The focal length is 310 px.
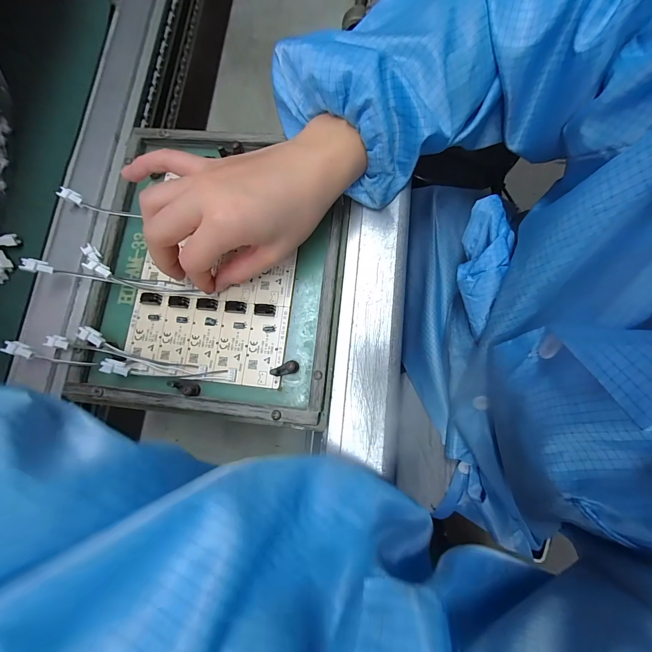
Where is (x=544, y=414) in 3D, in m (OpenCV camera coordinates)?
(0.145, 0.058, 0.206)

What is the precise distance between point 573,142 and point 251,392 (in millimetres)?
307

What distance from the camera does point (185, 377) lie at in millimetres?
240

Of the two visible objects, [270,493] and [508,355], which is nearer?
[270,493]

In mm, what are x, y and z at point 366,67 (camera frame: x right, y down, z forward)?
(24, -151, 181)

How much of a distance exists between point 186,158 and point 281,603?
0.266m

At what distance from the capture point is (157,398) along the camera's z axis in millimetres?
235

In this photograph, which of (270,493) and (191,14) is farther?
(191,14)

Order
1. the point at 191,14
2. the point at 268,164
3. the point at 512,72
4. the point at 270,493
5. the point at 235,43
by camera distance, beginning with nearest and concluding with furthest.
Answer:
the point at 270,493, the point at 268,164, the point at 512,72, the point at 191,14, the point at 235,43

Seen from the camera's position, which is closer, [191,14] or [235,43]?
[191,14]

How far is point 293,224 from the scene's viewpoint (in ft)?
0.690

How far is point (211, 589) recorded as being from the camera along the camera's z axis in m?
0.122

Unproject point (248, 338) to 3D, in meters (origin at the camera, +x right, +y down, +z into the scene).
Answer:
(-0.062, 0.010, 0.249)

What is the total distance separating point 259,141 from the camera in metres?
0.275

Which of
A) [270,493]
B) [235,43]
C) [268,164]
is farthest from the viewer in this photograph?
[235,43]

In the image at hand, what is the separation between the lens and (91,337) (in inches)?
9.26

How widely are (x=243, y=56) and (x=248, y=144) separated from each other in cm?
26.9

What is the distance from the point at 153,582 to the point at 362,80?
0.265 m

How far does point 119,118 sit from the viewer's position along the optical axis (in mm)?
288

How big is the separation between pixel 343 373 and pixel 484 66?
9.62 inches

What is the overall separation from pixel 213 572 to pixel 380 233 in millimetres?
232

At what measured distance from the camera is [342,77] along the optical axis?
0.184 metres

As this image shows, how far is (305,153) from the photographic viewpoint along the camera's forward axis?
20.5 centimetres
